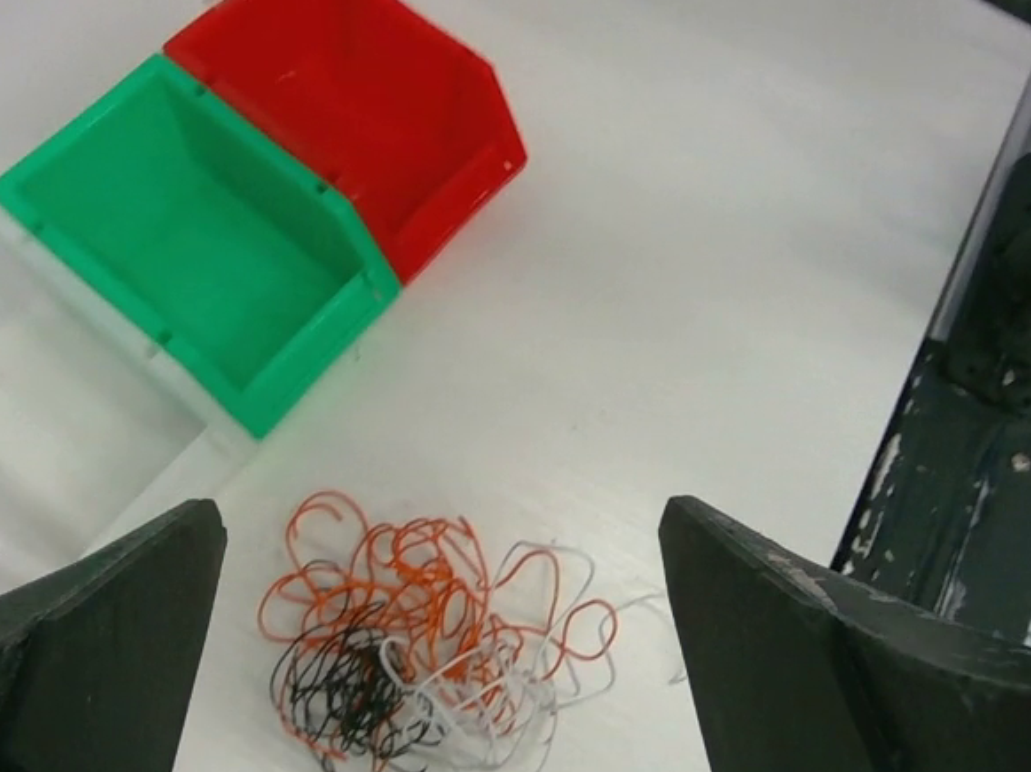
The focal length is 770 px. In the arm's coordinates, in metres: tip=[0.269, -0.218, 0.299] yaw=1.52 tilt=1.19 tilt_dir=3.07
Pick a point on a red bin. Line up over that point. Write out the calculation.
Red bin: at (362, 87)
Going straight down, the gripper lands at: (415, 604)
Offset right in the picture ≈ -0.038 m
Offset up in the picture ≈ 0.330 m
Picture right, in the arm's axes = (cos(yaw), sin(yaw)) = (cos(1.52), sin(1.52)) = (0.051, 0.999)
Picture up, in the arm's axes = (-sin(yaw), cos(yaw)) = (-0.999, 0.051)
Move = offset right * picture right + offset up * picture up = -0.038 * (0.051, 0.999) + 0.330 * (-0.999, 0.051) = (-0.332, -0.021) m
Goal = tip + move = (0.269, -0.218) + (-0.332, -0.021) = (-0.063, -0.239) m
Length of the move = sqrt((-0.332)^2 + (-0.021)^2) = 0.333 m
Already lined up (within 0.02 m)? 0.333 >= 0.02, so no
